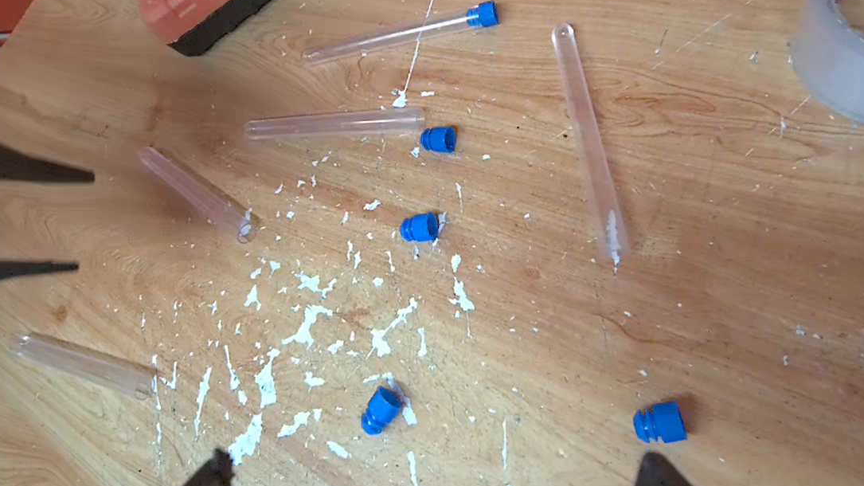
**Question:** Does the capped tube near (399, 33) lie left or right of the jaws?
**Answer:** left

**Question:** Does the loose stopper near (660, 424) lie left or right of the jaws?
**Answer:** right

**Question:** How far must the jaws travel forward to reach the level of the capped tube near (399, 33) (centimeters)?
**Answer:** 35.6 centimetres

**Question:** The loose stopper near (660, 424): still ahead of the fingertips after they advance 21 centimetres in the direction they face?
**Answer:** no

